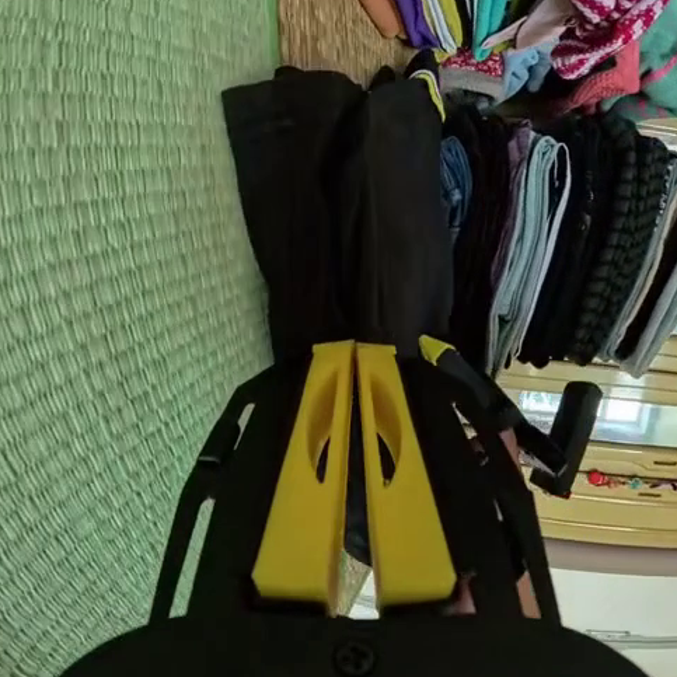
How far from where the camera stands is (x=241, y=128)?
0.560ft

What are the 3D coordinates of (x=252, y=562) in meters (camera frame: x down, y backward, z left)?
(0.040, -0.063, 0.016)

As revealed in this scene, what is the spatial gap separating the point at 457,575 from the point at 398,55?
506mm

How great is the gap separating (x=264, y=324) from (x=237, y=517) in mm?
158

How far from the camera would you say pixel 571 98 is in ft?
1.680

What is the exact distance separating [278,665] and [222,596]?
1.8 centimetres

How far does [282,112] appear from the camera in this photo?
174mm

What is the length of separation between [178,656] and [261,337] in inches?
7.28

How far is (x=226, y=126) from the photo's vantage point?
16.9cm

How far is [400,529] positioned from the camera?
6.9cm

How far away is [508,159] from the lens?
0.524 m

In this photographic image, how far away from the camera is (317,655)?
0.146 feet

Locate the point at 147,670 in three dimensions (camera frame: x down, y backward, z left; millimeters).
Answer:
(47, -41, 29)

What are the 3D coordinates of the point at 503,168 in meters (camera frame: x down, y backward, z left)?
(-0.253, -0.526, -0.241)

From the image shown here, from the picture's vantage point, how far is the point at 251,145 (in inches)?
6.91

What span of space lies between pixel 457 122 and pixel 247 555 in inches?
23.54

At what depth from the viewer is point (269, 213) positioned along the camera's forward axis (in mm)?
191

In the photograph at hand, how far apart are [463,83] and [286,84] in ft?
1.402
